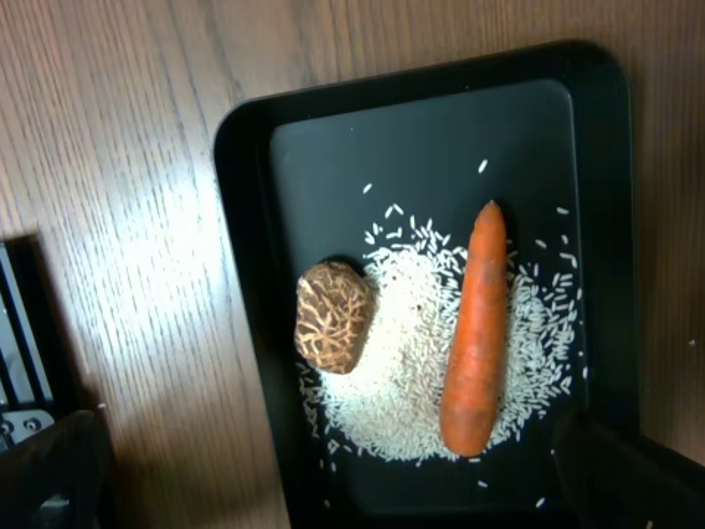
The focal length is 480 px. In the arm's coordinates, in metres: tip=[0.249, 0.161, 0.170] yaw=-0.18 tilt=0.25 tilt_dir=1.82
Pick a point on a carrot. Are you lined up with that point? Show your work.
Carrot: pixel (476, 359)
Spot straight below the gripper: (363, 256)
Offset right in the image ≈ 0.061 m
Offset up in the image ≈ -0.049 m
Image right, in the arm's axes = (cos(yaw), sin(yaw)) = (cos(-0.18), sin(-0.18)) = (0.984, -0.179)
Image up, in the arm's axes = (-sin(yaw), cos(yaw)) = (0.179, 0.984)
Move = offset right × image right + offset up × image up = 0.061 × (0.984, -0.179) + (-0.049) × (0.179, 0.984) = (0.051, -0.059) m
New position = tip + move = (0.249, 0.161) + (0.051, -0.059) = (0.300, 0.102) m
Length of the move = √(0.051² + (-0.059)²) = 0.078 m
Lined up (within 0.02 m)? 0.078 ≥ 0.02, so no
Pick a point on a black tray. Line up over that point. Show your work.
Black tray: pixel (525, 109)
Spot straight below the gripper: (363, 256)
Offset right in the image ≈ 0.079 m
Offset up in the image ≈ 0.078 m
Image right, in the arm's axes = (cos(yaw), sin(yaw)) = (cos(-0.18), sin(-0.18)) = (0.984, -0.179)
Image up, in the arm's axes = (-sin(yaw), cos(yaw)) = (0.179, 0.984)
Move = offset right × image right + offset up × image up = 0.079 × (0.984, -0.179) + 0.078 × (0.179, 0.984) = (0.092, 0.063) m
New position = tip + move = (0.249, 0.161) + (0.092, 0.063) = (0.341, 0.224) m
Length of the move = √(0.092² + 0.063²) = 0.112 m
Lined up before moving (within 0.02 m)? 0.112 ≥ 0.02, so no
